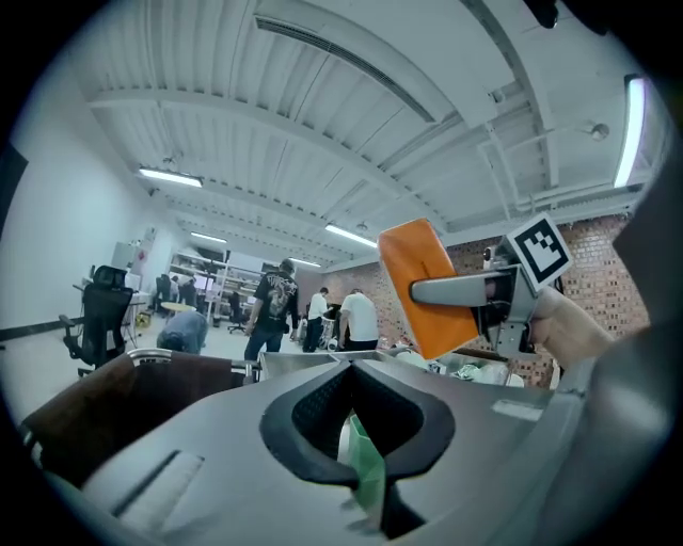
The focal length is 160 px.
(1) how far away is the point at x=340, y=267 from the camera in this shot
Tell me briefly.
Solution: The camera is separated from the point at x=340, y=267 by 4.94m.
(2) how far away is the point at x=312, y=260 from the camera in this shot
Tell me briefly.
Solution: The camera is separated from the point at x=312, y=260 by 4.97m.
(3) how far away is the point at x=245, y=138 from the camera in this shot
Tell me briefly.
Solution: The camera is separated from the point at x=245, y=138 by 1.38m.
(4) how far away is the point at x=240, y=376 from the camera in this shot
Tell me briefly.
Solution: The camera is separated from the point at x=240, y=376 by 0.31m.
(5) how far away is the point at x=469, y=221 from the camera in this shot
Tell me briefly.
Solution: The camera is separated from the point at x=469, y=221 by 2.23m.
